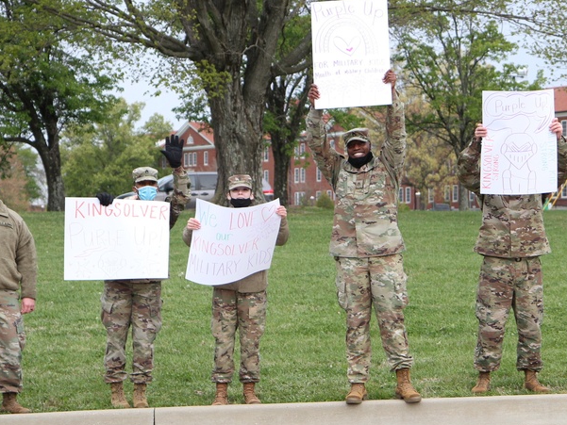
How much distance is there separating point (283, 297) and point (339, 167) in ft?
17.1

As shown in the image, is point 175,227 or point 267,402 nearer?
point 267,402

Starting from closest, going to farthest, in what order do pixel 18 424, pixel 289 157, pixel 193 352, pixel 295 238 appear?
pixel 18 424, pixel 193 352, pixel 295 238, pixel 289 157

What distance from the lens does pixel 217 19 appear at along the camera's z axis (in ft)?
80.5

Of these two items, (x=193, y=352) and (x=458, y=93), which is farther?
(x=458, y=93)

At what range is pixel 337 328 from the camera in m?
11.2

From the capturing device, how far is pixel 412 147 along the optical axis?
75.2m

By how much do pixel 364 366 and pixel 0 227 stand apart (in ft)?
10.2

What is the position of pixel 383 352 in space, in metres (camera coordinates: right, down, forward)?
(1.01, 1.43, 9.91)

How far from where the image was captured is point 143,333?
316 inches

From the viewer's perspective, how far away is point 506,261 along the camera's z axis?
8.12 m

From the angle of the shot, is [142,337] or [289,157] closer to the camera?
[142,337]

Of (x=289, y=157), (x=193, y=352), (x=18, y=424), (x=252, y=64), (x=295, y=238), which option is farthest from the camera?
(x=289, y=157)

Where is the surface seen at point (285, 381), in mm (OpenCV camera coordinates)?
(18, 1519, 8841)

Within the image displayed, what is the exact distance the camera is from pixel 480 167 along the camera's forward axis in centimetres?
828

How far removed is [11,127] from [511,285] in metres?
38.5

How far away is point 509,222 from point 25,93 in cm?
3640

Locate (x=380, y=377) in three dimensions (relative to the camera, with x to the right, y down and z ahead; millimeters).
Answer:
(878, 1494, 8834)

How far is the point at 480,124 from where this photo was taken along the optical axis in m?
8.24

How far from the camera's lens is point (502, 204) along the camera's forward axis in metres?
8.22

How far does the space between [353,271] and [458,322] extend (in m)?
3.86

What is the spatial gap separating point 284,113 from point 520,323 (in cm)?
3971

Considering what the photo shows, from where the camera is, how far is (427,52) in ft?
172
